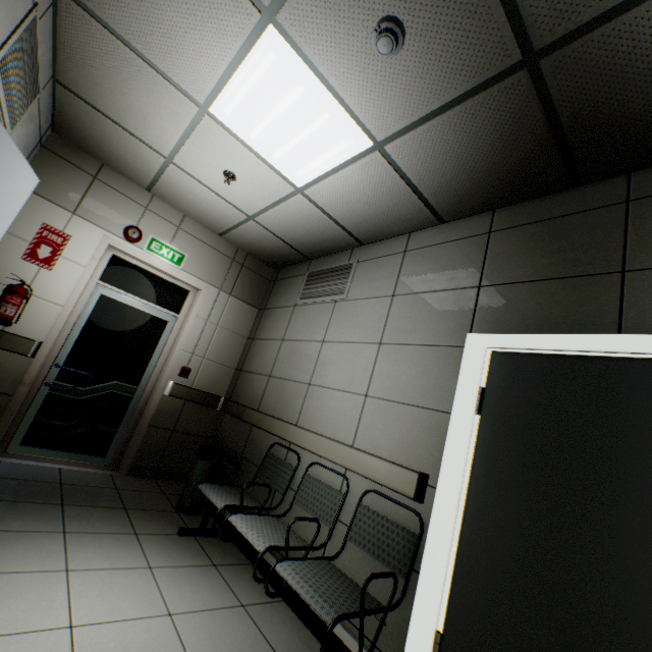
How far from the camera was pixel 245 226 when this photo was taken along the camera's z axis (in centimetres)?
418

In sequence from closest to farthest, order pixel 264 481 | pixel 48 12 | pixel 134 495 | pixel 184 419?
1. pixel 48 12
2. pixel 264 481
3. pixel 134 495
4. pixel 184 419

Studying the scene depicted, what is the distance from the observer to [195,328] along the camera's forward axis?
14.7 feet

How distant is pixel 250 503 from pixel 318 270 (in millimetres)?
2728

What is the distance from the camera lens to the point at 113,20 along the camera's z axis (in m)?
2.12

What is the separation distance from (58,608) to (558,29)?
3.78m

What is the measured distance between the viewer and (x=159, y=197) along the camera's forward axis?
414 centimetres

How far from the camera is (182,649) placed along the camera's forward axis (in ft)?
5.59

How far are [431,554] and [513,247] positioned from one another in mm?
2133

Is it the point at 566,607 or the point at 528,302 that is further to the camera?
the point at 528,302

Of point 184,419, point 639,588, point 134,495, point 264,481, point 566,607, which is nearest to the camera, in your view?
point 639,588

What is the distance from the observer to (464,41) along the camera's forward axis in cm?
165

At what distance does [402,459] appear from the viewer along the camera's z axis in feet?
7.71

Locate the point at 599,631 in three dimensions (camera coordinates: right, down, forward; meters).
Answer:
(1.14, 1.28, 1.36)

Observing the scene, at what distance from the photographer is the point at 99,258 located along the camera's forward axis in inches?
148

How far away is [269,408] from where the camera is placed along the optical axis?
12.5 feet

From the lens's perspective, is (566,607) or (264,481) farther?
(264,481)

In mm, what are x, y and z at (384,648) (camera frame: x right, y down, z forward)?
(350, 1925, 1946)

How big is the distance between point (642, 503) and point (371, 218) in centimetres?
275

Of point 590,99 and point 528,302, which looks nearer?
point 590,99

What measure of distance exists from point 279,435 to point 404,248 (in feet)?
7.56

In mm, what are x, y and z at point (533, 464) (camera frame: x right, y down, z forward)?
(1118, 744, 1758)

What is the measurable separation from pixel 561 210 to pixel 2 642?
3848mm
